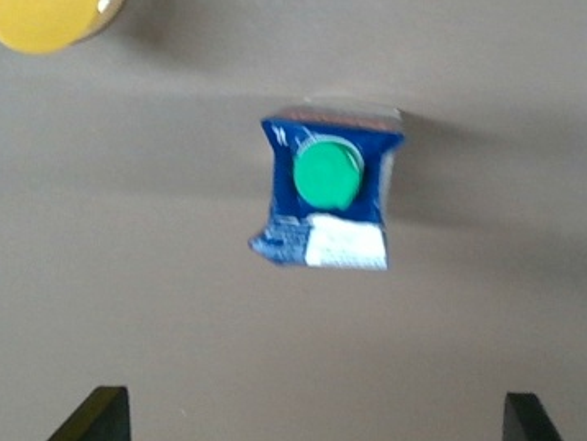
What is the depth value of the spot at <300, 210>? I need it in cm. No need to be exact.
=> 31
Which is the more distant of the spot at <514, 159> and the spot at <7, 254>?
=> spot at <7, 254>
depth from camera for the spot at <223, 166>
I need it in cm. No need to be exact.
=> 52
need distance the spot at <31, 340> to the spot at <118, 254>
I need it in cm. No need to be exact.
=> 11
